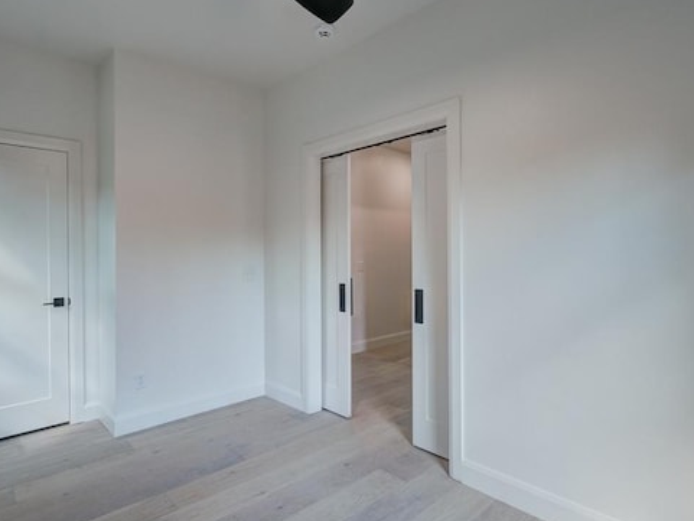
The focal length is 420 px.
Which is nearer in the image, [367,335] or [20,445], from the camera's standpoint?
[20,445]

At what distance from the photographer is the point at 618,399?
199 centimetres

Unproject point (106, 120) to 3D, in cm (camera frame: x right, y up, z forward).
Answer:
(-187, 109, 304)

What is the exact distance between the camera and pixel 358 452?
283 centimetres

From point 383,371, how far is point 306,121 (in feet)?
9.35

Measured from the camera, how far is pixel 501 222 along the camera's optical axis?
91.3 inches

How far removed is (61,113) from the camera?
3.01m

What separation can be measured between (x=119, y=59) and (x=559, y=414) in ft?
11.8

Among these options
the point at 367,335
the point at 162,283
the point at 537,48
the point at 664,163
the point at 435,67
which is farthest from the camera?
the point at 367,335

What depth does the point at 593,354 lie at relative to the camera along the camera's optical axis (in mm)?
2046

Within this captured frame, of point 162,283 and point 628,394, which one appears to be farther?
point 162,283

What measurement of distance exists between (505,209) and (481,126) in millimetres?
492

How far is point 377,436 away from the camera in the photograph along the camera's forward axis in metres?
3.09

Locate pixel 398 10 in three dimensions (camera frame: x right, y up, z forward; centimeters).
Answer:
(31, 157, 265)

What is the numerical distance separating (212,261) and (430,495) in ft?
7.70

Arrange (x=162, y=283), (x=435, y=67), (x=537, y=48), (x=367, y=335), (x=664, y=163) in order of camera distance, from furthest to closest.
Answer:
(x=367, y=335) > (x=162, y=283) > (x=435, y=67) > (x=537, y=48) > (x=664, y=163)

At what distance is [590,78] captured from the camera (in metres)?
2.03

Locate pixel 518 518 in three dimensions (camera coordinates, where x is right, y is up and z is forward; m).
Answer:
(0.85, -1.29, 2.20)

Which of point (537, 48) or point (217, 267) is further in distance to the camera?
point (217, 267)

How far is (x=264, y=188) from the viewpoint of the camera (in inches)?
151

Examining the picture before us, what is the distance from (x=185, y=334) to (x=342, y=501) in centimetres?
181

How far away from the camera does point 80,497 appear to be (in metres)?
2.18

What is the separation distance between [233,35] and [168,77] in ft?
2.36
